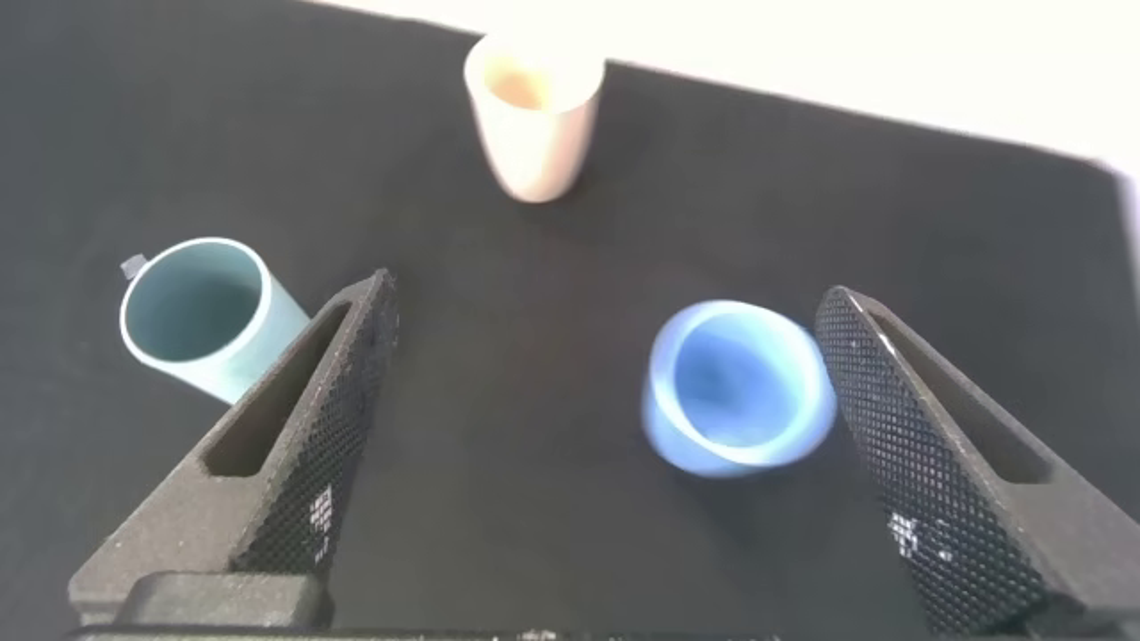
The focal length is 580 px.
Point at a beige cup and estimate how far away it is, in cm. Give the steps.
Location: (531, 79)
Edges: (508, 192), (540, 40)
Apparent size = √((540 - 508)² + (192 - 40)²) = 155 px
Real size ≈ 10.1 cm
Depth = focal length · real size / apparent size = 580 · 10.1 / 155 = 37.8 cm
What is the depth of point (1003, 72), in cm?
43.2
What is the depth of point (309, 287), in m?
0.394
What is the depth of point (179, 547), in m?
0.070
